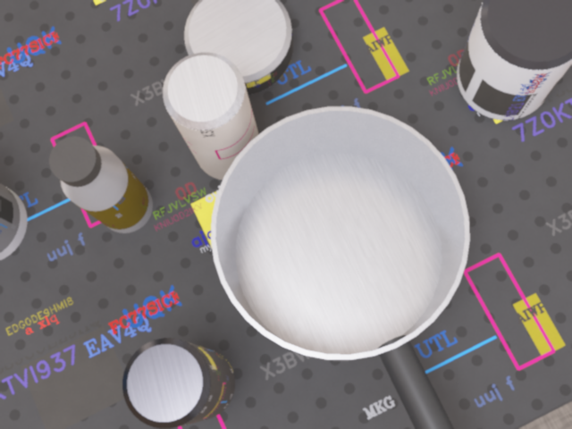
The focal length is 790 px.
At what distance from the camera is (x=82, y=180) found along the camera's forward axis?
1.641ft

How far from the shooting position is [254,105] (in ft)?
2.115

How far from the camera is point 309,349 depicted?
59.6 centimetres

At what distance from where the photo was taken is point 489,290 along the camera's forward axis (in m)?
0.603

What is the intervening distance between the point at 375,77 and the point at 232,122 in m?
0.176

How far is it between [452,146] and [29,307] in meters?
0.356

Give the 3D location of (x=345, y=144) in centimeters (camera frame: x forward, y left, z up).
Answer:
(60.7, -4.5, 5.4)

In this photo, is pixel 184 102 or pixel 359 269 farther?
pixel 359 269

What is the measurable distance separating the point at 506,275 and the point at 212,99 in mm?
265

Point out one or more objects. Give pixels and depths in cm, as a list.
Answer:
- can [515, 55]: 52.5 cm
- bottle [101, 184]: 52.2 cm
- pot [344, 241]: 61.3 cm

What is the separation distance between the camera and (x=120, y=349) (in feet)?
1.996

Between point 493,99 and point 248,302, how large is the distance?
239 mm

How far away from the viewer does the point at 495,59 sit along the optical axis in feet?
1.766

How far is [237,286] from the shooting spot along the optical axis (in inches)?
22.90

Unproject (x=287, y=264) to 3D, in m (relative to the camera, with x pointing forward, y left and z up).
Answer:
(0.611, -0.001, -0.038)

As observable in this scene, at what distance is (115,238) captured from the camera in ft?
2.058

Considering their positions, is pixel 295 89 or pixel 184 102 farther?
pixel 295 89

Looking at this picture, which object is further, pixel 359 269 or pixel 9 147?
pixel 9 147
